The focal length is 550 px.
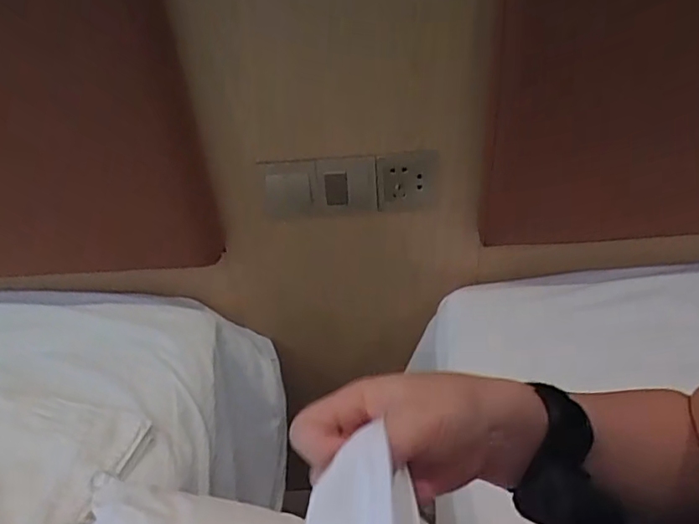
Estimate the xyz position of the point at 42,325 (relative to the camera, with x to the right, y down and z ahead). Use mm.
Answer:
(-471, 97, 847)

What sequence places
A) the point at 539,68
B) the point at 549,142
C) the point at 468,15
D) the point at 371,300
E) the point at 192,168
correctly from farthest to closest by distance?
the point at 371,300 > the point at 192,168 > the point at 549,142 > the point at 539,68 > the point at 468,15

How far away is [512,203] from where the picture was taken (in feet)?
2.560

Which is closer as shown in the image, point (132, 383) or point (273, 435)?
point (132, 383)

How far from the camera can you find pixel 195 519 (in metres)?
0.435

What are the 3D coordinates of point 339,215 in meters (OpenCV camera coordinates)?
(-0.016, -0.072, 0.852)

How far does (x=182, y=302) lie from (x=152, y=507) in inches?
19.42

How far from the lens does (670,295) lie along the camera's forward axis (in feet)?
2.677

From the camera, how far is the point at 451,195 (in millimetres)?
783

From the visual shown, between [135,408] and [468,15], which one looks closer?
[468,15]

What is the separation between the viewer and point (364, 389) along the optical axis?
1.043ft

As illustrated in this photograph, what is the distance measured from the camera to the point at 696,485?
36.5cm

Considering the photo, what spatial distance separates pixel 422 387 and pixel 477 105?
0.397 meters

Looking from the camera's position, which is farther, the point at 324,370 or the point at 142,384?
the point at 324,370

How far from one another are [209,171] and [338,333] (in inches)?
14.35

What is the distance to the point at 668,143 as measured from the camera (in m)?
0.713

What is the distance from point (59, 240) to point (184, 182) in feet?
1.024

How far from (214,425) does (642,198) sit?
2.280ft

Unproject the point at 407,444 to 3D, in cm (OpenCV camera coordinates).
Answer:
(3.0, 9.4, 28.2)

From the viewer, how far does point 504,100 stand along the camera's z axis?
0.589 metres

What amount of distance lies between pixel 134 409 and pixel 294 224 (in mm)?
351

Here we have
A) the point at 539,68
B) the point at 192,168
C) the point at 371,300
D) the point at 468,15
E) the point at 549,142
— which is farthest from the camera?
the point at 371,300

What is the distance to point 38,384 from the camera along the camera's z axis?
2.527ft
